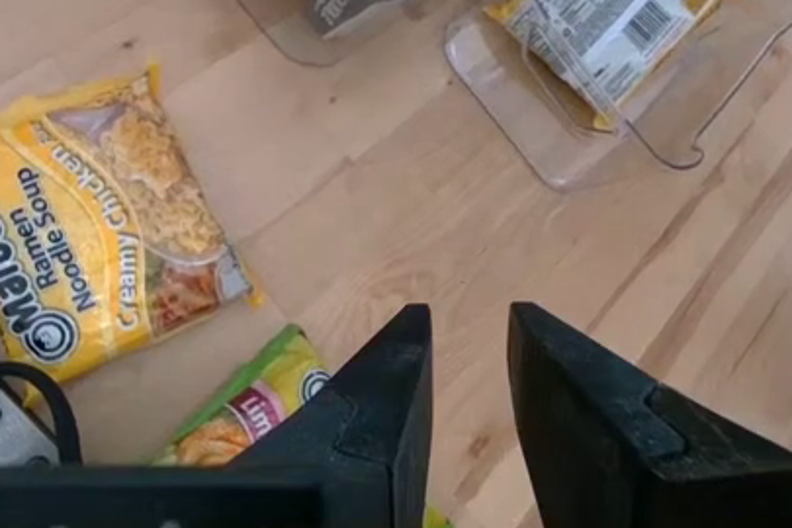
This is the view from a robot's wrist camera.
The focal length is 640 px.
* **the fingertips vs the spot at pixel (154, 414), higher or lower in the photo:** higher
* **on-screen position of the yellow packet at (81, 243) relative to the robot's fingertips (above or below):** above
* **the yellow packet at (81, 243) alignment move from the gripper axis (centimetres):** left: 16.3; down: 5.2
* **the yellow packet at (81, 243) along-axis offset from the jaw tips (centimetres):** 16.7
